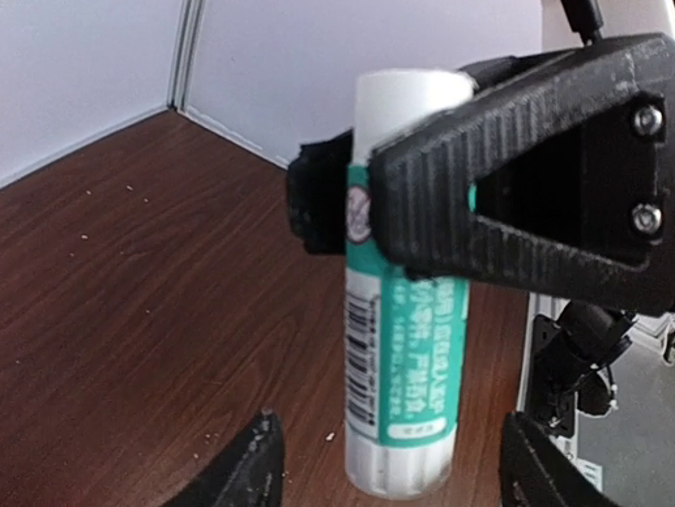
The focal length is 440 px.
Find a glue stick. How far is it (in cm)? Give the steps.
Position in the image: (404, 324)
Edge pixels: (347, 282), (468, 286)
Size in the image = √((468 − 347)² + (286 − 282)²) = 121 px
Real size ≈ 2.1 cm
Depth = focal length × real size / size in the image = 440 × 2.1 / 121 = 7.6 cm
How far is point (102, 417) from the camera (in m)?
0.294
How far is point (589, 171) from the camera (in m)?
0.091
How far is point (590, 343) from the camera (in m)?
0.438
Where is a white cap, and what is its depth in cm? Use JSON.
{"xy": [394, 98], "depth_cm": 6.9}
